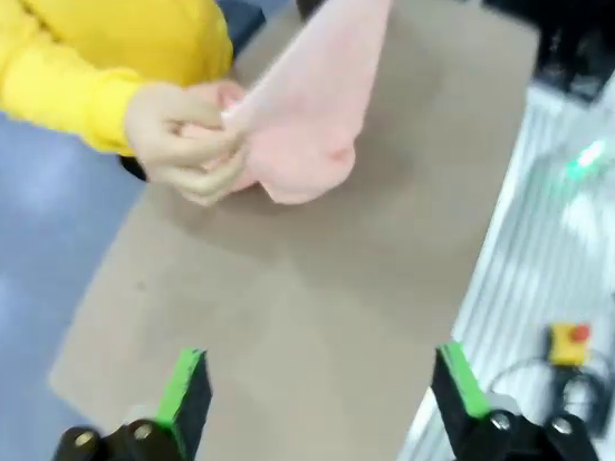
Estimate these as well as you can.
direct distance the red button seen at <578, 334>–the surface at <573, 383> (inches)	5.1
lens-to-red button seen at <578, 334> distance (inches)	24.1
direct distance the surface at <323, 284>–the surface at <3, 221> (inches)	78.6
the surface at <141, 316> distance to camera (inches)	25.2
range to the surface at <323, 284> (inches)	25.1
